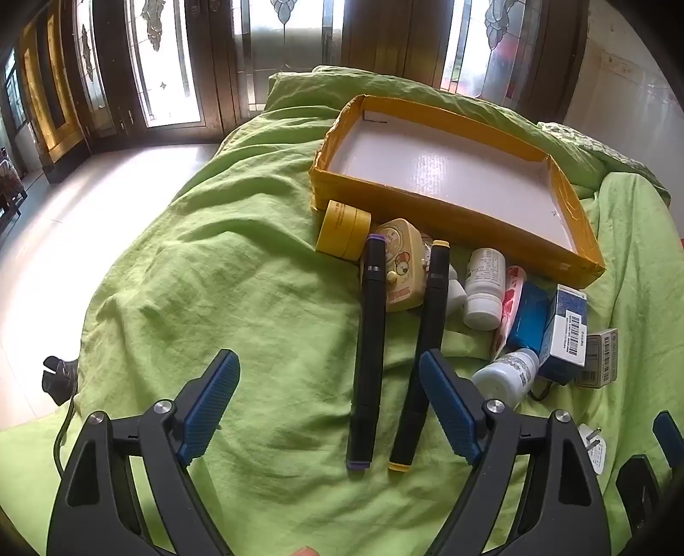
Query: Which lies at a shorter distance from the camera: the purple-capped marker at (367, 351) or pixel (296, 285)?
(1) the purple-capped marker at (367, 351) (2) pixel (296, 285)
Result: 1
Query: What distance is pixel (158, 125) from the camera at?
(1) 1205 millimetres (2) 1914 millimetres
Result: 1
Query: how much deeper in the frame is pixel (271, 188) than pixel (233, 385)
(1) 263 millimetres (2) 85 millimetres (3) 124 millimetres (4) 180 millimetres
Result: 3
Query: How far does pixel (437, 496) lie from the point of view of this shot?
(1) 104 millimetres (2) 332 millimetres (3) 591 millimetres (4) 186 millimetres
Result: 1
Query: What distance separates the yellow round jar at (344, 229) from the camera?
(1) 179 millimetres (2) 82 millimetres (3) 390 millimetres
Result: 1
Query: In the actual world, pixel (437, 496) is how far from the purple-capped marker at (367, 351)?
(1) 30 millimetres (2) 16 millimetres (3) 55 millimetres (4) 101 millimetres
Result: 4
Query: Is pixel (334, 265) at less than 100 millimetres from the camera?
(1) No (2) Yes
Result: 1
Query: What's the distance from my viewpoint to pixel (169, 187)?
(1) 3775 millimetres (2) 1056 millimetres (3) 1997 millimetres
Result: 2
